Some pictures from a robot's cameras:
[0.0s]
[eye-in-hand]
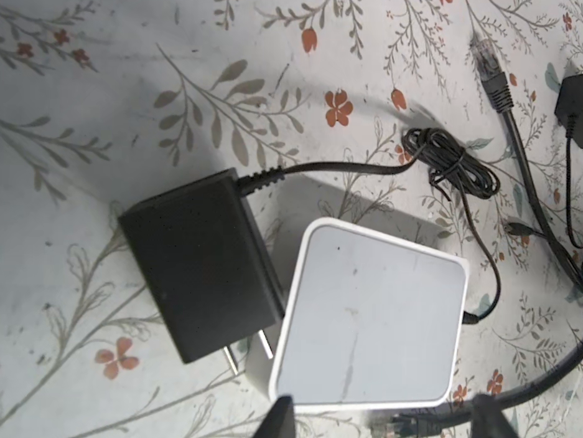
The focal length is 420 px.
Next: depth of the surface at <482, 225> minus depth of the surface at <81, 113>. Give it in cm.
I'd say 10.0cm.
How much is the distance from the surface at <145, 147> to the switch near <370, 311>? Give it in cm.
10.7cm or so.
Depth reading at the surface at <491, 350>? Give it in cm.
Approximately 26.0cm.
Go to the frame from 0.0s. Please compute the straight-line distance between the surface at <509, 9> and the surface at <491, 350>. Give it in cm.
roughly 21.6cm
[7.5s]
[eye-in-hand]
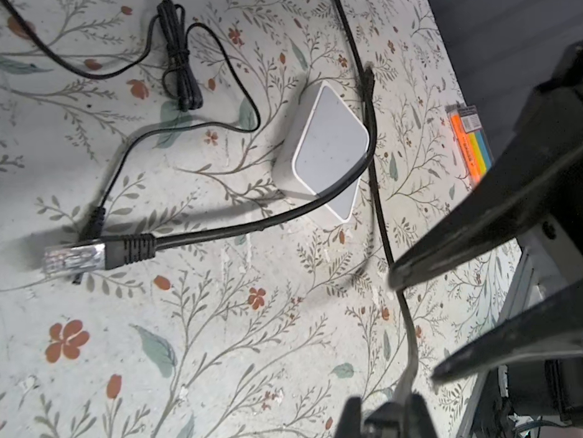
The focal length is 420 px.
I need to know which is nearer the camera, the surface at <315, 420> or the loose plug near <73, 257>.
The loose plug near <73, 257> sits closer.
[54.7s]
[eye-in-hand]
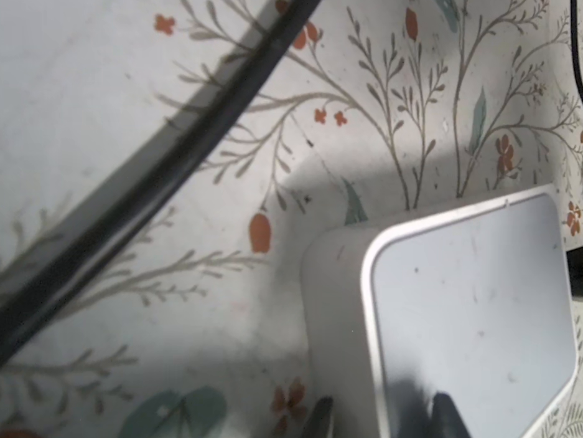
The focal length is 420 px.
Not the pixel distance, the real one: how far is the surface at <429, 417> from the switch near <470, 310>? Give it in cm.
Looks like 2.7cm.
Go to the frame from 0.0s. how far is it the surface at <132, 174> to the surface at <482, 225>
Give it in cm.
My estimate is 19.8cm.
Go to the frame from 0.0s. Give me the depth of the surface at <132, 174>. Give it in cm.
About 15.9cm from the camera.
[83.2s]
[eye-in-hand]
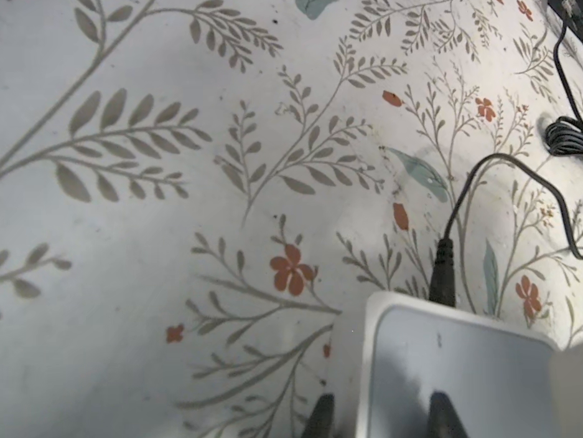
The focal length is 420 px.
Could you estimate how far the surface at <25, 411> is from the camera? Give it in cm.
Around 9.4cm.
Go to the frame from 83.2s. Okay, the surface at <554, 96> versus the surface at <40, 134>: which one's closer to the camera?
Closer: the surface at <40, 134>
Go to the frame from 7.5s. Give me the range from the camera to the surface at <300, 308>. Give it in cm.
Somewhere near 31.3cm.
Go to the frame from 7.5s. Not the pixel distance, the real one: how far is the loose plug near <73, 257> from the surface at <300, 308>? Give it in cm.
Somewhere around 15.2cm.
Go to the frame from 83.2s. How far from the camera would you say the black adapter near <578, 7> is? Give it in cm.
The camera is 27.2cm from the black adapter near <578, 7>.
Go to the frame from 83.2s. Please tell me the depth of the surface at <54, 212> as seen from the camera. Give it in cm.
Around 10.7cm.
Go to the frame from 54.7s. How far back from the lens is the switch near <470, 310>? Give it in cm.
About 10.6cm.
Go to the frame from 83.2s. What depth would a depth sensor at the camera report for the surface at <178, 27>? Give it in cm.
Roughly 13.7cm.
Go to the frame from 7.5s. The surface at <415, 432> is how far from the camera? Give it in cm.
Its depth is about 8.0cm.
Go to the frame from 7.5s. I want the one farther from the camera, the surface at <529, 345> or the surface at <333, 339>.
The surface at <333, 339> is the more distant one.
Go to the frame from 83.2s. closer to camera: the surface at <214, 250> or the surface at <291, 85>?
It looks like the surface at <214, 250> is nearer.
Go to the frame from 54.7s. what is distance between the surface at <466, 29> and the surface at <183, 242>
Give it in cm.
Straight line: 12.9cm.
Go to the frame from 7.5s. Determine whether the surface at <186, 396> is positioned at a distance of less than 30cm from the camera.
yes
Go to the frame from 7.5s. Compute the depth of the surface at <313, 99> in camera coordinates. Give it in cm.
It's about 34.4cm away.
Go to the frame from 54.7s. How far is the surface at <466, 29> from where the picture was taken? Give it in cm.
Close to 15.0cm.
